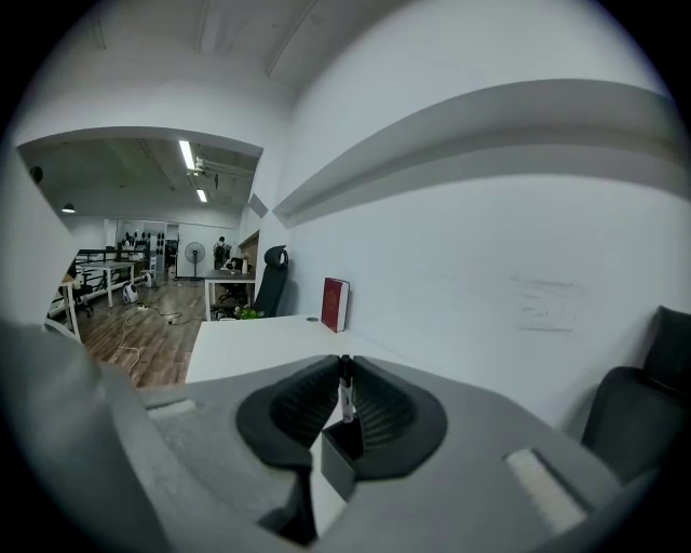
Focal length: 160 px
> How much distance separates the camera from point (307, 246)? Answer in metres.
1.086 metres.
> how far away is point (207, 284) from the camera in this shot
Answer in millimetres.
1715 millimetres.
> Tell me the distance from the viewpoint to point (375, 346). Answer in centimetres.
57.7 centimetres.
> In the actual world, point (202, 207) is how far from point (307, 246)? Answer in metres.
5.768 metres.
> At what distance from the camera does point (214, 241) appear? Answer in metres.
4.527 metres.
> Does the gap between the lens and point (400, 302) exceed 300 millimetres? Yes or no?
Yes.
